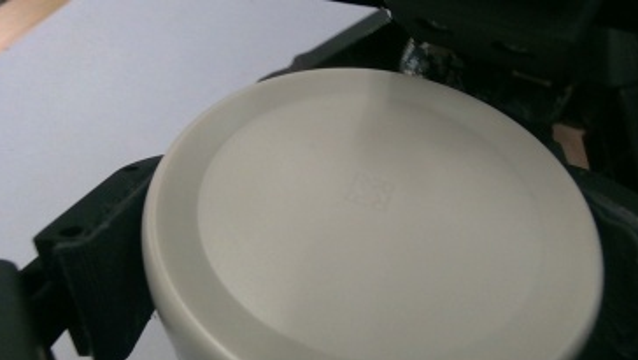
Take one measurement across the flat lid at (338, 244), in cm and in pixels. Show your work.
Real size ≈ 8.6 cm
Endpoints: (142, 244), (600, 244)
Apparent size = 600 - 142 = 458 px
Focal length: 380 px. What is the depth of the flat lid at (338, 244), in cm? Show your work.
Distance = focal length * real size / apparent size = 380 * 8.6 / 458 = 7.1 cm
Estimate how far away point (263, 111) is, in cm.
9.0
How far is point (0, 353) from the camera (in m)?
0.054
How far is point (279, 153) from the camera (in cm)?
8.3
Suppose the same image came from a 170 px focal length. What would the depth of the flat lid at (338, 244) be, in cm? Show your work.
Distance = focal length * real size / apparent size = 170 * 8.6 / 458 = 3.2 cm
